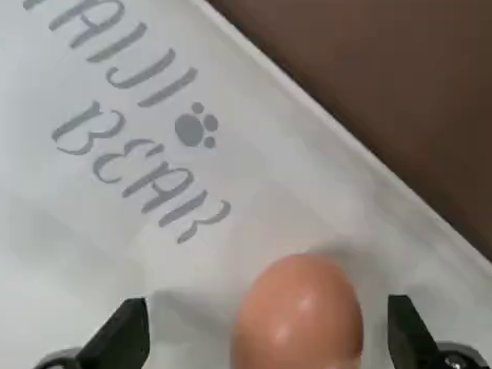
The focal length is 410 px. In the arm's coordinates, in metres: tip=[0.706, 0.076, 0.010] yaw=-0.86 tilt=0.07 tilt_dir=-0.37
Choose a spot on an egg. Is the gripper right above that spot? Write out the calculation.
Egg: pixel (297, 324)
Going straight down, the gripper lands at: (271, 299)
Gap right in the image ≈ 0.008 m
Gap up in the image ≈ 0.006 m (measured parallel to the ground, though from here the point appears below the landing spot)
Image right, in the arm's axes = (cos(yaw), sin(yaw)) = (cos(-0.86), sin(-0.86)) = (0.652, -0.758)
Image up, in the arm's axes = (-sin(yaw), cos(yaw)) = (0.758, 0.652)
Move = gap right × image right + gap up × image up = 0.008 × (0.652, -0.758) + 0.006 × (0.758, 0.652) = (0.010, -0.002) m
Target = tip + move = (0.706, 0.076) + (0.010, -0.002) = (0.716, 0.074) m
Length of the move = √(0.010² + (-0.002)²) = 0.010 m
Lined up (within 0.02 m)? 0.010 < 0.02, so yes
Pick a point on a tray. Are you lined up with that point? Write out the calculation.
Tray: pixel (115, 217)
Going straight down, the gripper lands at: (271, 299)
Gap right in the image ≈ -0.056 m
Gap up in the image ≈ 0.033 m
Image right, in the arm's axes = (cos(yaw), sin(yaw)) = (cos(-0.86), sin(-0.86)) = (0.652, -0.758)
Image up, in the arm's axes = (-sin(yaw), cos(yaw)) = (0.758, 0.652)
Move = gap right × image right + gap up × image up = -0.056 × (0.652, -0.758) + 0.033 × (0.758, 0.652) = (-0.011, 0.064) m
Target = tip + move = (0.706, 0.076) + (-0.011, 0.064) = (0.695, 0.140) m
Length of the move = √((-0.011)² + 0.064²) = 0.065 m
Lined up (within 0.02 m)? 0.065 ≥ 0.02, so no
